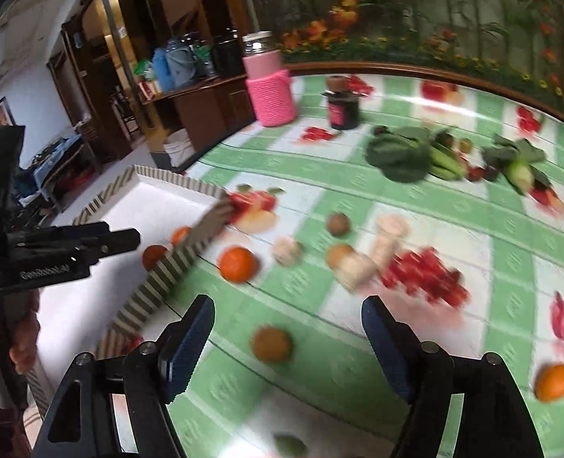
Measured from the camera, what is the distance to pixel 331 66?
0.96m

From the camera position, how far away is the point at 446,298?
156 mm

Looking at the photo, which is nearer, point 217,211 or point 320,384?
point 320,384

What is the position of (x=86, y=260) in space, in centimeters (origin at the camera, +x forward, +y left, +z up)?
(12.2, 12.8, -1.9)

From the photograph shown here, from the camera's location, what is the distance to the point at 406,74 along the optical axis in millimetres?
802

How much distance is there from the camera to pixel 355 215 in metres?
0.24

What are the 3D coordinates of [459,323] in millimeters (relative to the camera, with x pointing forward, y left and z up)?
(139, -134, -71)

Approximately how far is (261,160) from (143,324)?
0.882 feet

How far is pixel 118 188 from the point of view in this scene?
0.33m

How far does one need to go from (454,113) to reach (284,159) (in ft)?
1.12

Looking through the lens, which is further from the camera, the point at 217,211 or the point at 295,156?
the point at 295,156

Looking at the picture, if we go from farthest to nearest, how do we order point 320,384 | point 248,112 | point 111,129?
point 111,129 → point 248,112 → point 320,384

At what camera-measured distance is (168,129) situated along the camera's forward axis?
1830mm

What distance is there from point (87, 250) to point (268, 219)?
0.18 meters

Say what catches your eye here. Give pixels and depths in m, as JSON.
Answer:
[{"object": "brown fruit", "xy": [271, 344], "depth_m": 0.147}]

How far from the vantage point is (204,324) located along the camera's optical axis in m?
0.10

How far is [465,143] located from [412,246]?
0.22 meters

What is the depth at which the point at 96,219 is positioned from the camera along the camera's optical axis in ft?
1.00
